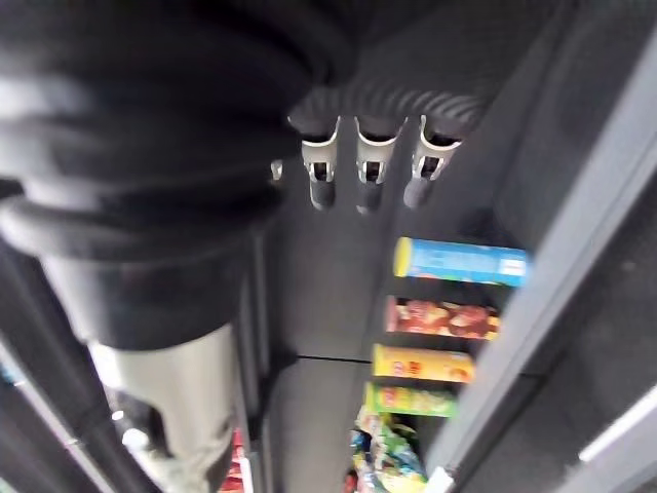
<question>The spot at pixel (333, 113) to the spot at pixel (512, 46), how far?
A) 4.4 centimetres B) 2.3 centimetres</question>
<answer>A</answer>
<question>The spot at pixel (234, 289) to the spot at pixel (163, 125), how far?
A) 1.9 centimetres B) 4.0 centimetres</question>
<answer>B</answer>
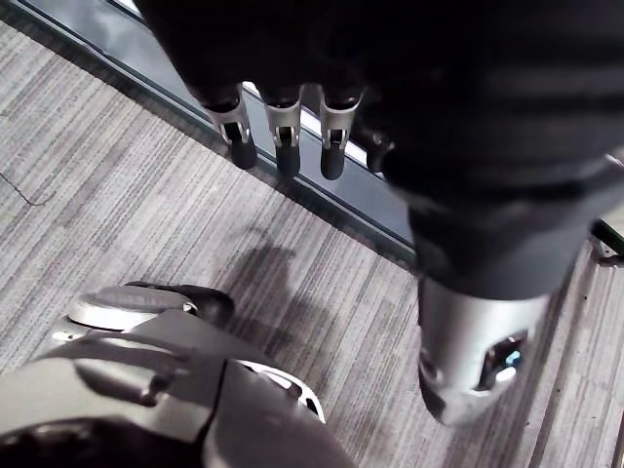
<question>The spot at pixel (279, 389) to the spot at pixel (71, 101), how far?
A) 139.2 centimetres B) 63.6 centimetres</question>
<answer>B</answer>
<question>The spot at pixel (58, 197) to the spot at pixel (596, 351), how far?
A) 118.9 centimetres B) 67.8 centimetres C) 365.4 centimetres D) 208.5 centimetres</question>
<answer>A</answer>
